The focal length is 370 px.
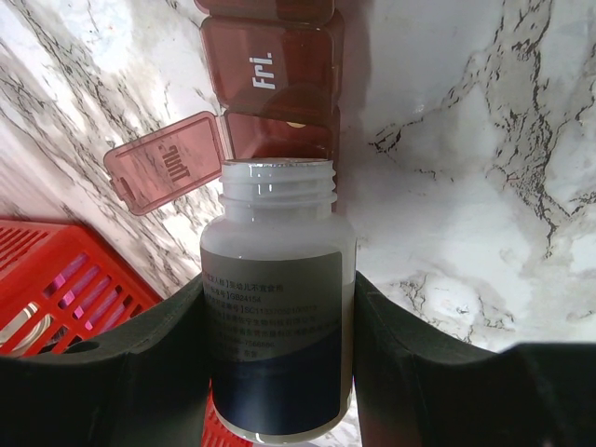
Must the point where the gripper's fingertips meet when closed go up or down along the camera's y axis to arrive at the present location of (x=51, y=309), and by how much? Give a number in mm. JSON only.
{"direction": "down", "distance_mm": 40}

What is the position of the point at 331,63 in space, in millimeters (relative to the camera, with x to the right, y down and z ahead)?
(8, -44, 98)

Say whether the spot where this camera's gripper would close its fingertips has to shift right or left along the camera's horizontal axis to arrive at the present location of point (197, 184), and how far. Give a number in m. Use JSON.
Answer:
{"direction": "left", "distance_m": 0.032}

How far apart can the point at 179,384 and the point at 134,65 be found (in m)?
0.13

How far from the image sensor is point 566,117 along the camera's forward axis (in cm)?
10.4

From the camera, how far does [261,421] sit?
110 mm

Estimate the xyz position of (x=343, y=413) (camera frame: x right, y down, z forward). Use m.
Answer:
(0.014, 0.062, 0.121)

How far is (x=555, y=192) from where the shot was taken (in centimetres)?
12.2

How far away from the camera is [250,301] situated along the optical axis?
3.96 inches

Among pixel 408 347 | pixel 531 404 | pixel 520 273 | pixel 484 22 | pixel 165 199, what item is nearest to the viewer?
pixel 531 404

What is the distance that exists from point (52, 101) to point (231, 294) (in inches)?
6.50

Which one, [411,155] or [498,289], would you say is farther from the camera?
[498,289]

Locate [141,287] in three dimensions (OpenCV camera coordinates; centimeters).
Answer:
(-14.7, 5.5, 33.4)

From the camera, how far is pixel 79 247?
10.97 inches

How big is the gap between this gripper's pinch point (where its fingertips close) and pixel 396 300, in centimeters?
8.5

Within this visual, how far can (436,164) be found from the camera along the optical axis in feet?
0.43

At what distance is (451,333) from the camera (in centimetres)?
21.0

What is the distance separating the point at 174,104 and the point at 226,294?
97mm

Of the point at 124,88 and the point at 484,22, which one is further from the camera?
the point at 124,88

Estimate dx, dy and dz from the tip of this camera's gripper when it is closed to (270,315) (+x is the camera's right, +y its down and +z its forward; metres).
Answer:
(-0.002, 0.005, -0.048)

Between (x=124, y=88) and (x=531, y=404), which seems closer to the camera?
(x=531, y=404)

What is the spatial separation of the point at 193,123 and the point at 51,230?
224 millimetres

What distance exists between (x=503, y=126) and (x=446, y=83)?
23 mm

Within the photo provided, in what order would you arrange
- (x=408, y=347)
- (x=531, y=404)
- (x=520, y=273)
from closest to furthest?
(x=531, y=404), (x=408, y=347), (x=520, y=273)

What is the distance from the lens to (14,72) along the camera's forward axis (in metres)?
0.18

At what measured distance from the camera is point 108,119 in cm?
18.4

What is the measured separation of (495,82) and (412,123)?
2.7cm
